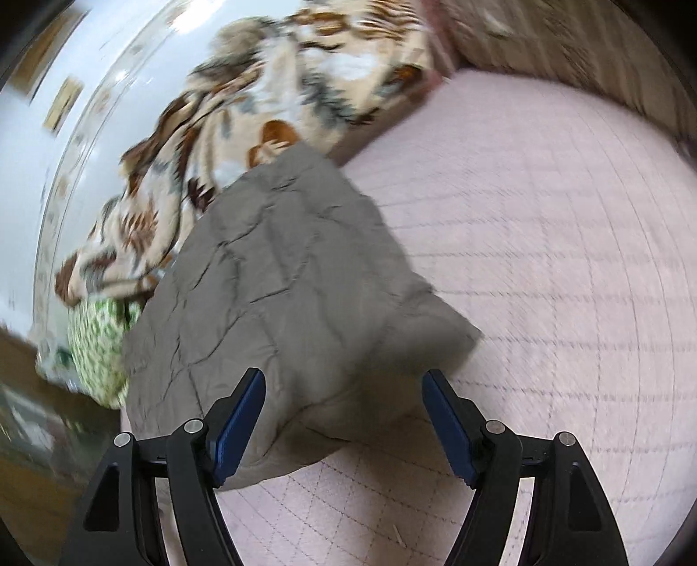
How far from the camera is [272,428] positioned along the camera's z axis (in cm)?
16.1

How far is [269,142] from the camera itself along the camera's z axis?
367 millimetres

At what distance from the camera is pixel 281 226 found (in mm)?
231

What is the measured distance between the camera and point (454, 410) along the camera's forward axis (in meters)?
0.078

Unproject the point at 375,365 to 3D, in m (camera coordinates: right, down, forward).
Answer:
(0.015, 0.045, 0.143)

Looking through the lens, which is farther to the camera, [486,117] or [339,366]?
[486,117]

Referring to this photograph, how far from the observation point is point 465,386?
16.6 centimetres

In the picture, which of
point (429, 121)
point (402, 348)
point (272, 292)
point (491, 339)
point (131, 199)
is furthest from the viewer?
point (131, 199)

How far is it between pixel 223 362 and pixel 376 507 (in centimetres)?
17.1

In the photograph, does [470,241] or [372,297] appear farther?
[470,241]

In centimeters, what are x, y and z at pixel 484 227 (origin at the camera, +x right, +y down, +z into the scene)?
(11.9, -5.0, 21.2)

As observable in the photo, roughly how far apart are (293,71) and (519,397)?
1.604 ft

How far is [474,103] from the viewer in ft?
0.995

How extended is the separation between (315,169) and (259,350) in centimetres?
17.2

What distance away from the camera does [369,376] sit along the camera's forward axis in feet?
0.470

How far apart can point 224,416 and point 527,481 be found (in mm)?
182

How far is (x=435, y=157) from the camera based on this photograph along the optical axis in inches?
11.46
